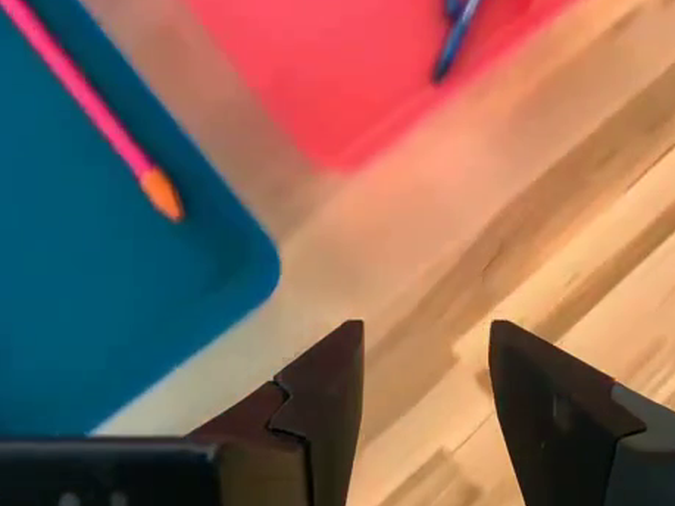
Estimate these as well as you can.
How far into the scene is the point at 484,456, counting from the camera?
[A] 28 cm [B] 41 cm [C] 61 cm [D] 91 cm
A
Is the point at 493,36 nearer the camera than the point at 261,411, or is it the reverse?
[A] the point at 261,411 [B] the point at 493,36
A
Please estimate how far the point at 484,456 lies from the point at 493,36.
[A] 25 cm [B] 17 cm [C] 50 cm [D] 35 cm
A
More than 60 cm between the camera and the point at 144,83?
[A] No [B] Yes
A
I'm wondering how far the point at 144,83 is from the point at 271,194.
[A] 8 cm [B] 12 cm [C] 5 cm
A
